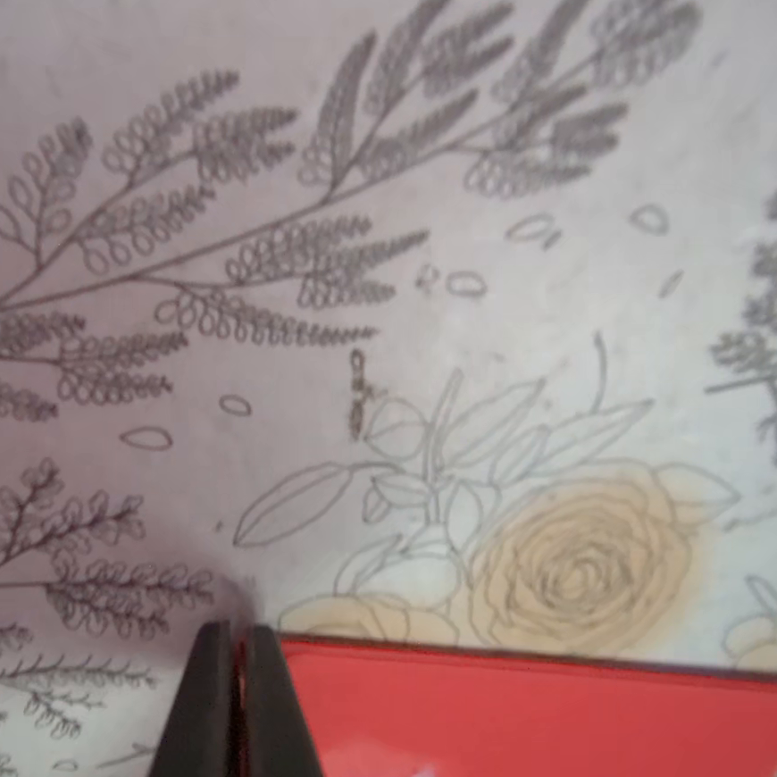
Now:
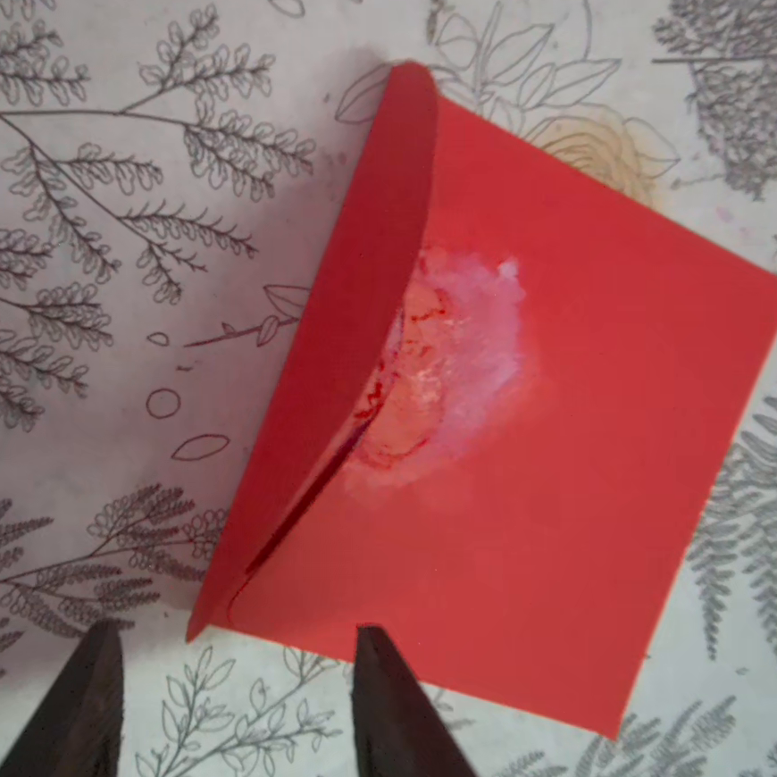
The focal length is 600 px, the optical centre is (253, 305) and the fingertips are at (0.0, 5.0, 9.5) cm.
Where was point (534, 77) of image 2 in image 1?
[514, 447]
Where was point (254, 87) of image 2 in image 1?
[122, 533]
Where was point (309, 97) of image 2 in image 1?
[195, 529]
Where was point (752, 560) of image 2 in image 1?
out of view
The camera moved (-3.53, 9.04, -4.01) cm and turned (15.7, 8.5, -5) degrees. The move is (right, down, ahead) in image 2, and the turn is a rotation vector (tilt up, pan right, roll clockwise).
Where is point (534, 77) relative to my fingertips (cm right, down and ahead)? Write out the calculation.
Match in image 1: (514, 447)
Lens distortion: small
Without the rotation = (514, 447) rotated by (-15.7, -8.5, 5) degrees = (415, 645)
Parallax in y = 645 - 77 = 568 px
Pixels from centre = 645 - 305 = 340 px
Depth = (focal length * move down - pixels from centre * move ahead) / parallax = (600 * 9.04 - 340 * (-4.01)) / 568 = (5424 - (-1363.4)) / 568 = 6787.4 / 568 = 11.9 cm
Right of the camera ~ 5.6 cm
Down from the camera ~ -4.3 cm
Offset = (right, down, depth) - fingertips = (5.6, -4.3, 11.9) - (0.0, 5.0, 9.5) = (5.6, -9.3, 2.4) cm
Would closing now pinch that exact spot? no
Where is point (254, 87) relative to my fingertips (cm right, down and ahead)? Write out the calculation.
Match in image 1: (122, 533)
Lens distortion: small
Without the rotation = (122, 533) rotated by (-15.7, -8.5, 5) degrees = (-39, 748)
Parallax in y = 748 - 87 = 661 px
Pixels from centre = 748 - 305 = 443 px
Depth = (focal length * move down - pixels from centre * move ahead) / parallax = (600 * 9.04 - 443 * (-4.01)) / 661 = (5424 - (-1776.43)) / 661 = 7200.43 / 661 = 10.9 cm
Right of the camera ~ 0.0 cm
Down from the camera ~ -3.7 cm
Offset = (right, down, depth) - fingertips = (0.0, -3.7, 10.9) - (0.0, 5.0, 9.5) = (0.0, -8.7, 1.4) cm
Would closing now pinch that exact spot? no
